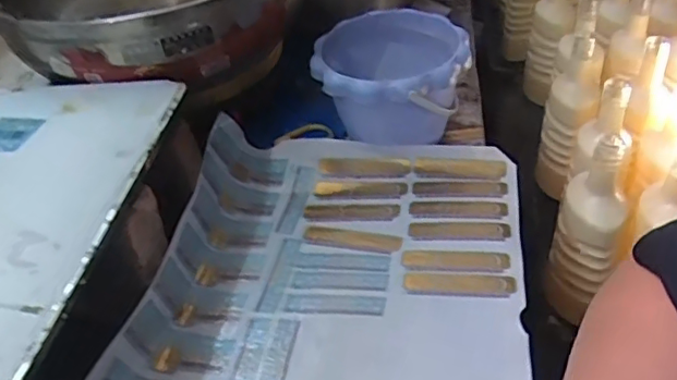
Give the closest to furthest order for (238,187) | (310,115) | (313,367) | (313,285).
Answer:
1. (313,367)
2. (313,285)
3. (238,187)
4. (310,115)

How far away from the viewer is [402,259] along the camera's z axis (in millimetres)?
550

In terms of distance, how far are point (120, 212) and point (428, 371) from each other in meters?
0.252

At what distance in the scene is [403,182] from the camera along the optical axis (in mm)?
624

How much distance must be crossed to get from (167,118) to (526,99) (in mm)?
780

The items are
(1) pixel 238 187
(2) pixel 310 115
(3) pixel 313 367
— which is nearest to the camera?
(3) pixel 313 367

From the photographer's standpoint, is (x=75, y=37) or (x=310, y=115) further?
(x=310, y=115)

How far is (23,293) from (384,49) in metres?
0.442

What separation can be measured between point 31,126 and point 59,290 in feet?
0.646

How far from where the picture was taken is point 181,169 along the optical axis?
55.0 centimetres

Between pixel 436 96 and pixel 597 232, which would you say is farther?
pixel 597 232

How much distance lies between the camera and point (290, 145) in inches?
26.06

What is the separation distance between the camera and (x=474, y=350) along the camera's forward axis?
0.483 meters

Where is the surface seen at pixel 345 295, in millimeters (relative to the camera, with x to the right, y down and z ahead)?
(7, 87, 531)

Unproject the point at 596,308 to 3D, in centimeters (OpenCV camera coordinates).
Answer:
(14.8, 6.8, 35.2)

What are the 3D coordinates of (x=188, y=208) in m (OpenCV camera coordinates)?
(-0.129, 0.015, 0.562)

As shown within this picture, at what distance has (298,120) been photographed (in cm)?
78.2

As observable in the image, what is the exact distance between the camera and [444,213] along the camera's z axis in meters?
0.589

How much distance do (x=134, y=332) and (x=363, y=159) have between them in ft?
0.869

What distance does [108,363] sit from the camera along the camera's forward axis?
18.86 inches

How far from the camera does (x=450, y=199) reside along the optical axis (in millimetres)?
599

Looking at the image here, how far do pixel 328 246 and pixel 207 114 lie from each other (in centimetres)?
19.4
